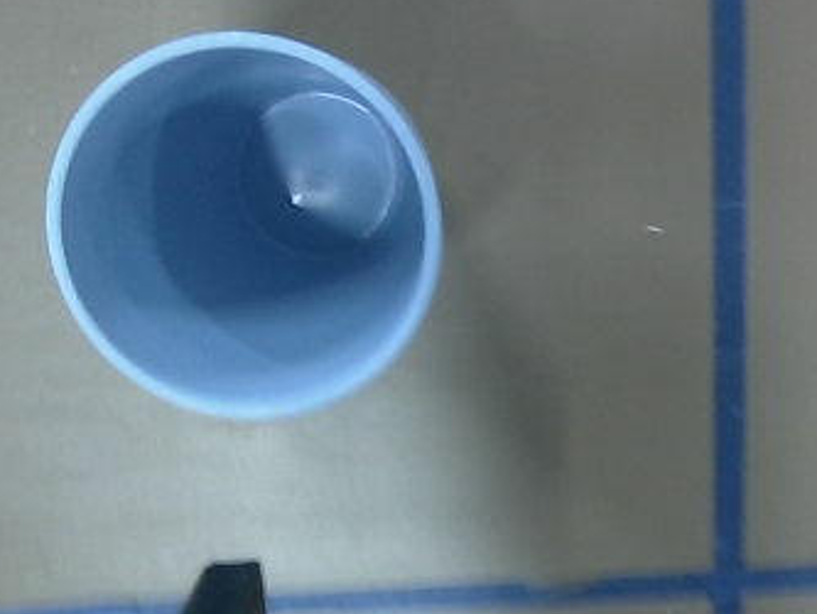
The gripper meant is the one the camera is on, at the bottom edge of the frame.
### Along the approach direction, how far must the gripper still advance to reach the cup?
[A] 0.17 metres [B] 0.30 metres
A

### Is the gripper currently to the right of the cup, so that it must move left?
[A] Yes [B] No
A

